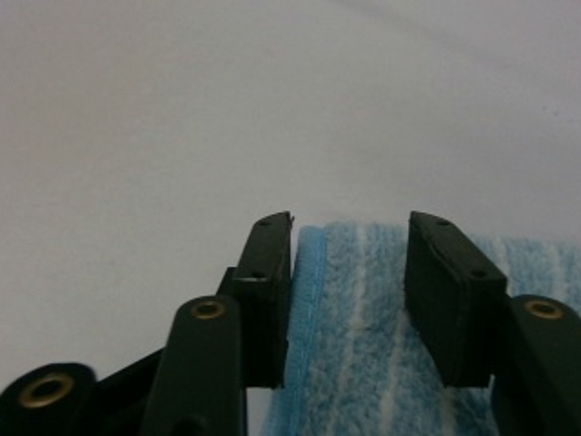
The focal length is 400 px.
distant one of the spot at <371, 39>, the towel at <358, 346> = The spot at <371, 39>
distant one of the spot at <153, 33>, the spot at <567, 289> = The spot at <153, 33>
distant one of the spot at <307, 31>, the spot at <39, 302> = The spot at <307, 31>
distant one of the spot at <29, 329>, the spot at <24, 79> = The spot at <24, 79>
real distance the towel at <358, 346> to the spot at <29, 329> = 11cm
